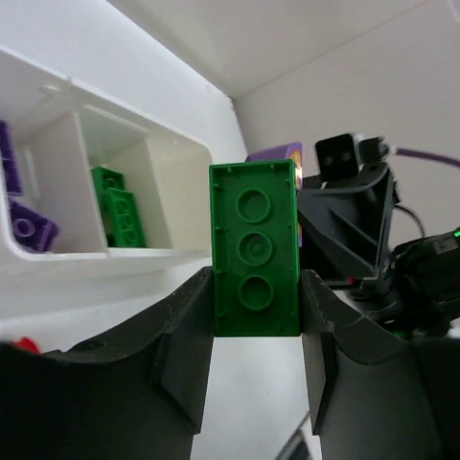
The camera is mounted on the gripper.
To end up at the green lego at pixel [105, 177], should the green brick at pixel [254, 224] be nudged left or right? Answer: left
Is the green brick at pixel [254, 224] at a smaller or larger distance from the camera than the green lego at pixel [105, 177]? Say closer or farther. Answer: closer
Is the green brick at pixel [254, 224] too wide for fingers limited to a 7 centimetres opening? (yes/no) Answer: no
